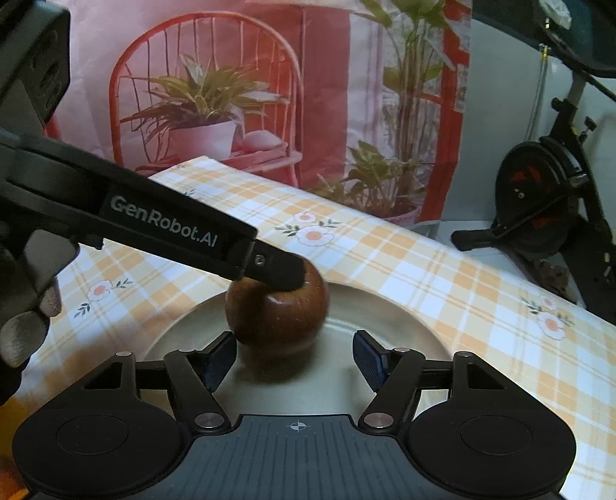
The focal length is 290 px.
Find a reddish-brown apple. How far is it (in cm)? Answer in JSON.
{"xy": [279, 323], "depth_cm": 13.2}
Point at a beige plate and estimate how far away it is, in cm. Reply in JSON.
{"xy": [323, 382], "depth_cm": 16.8}
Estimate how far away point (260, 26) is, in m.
0.415
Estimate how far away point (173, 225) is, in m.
0.075
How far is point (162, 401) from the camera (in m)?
0.137
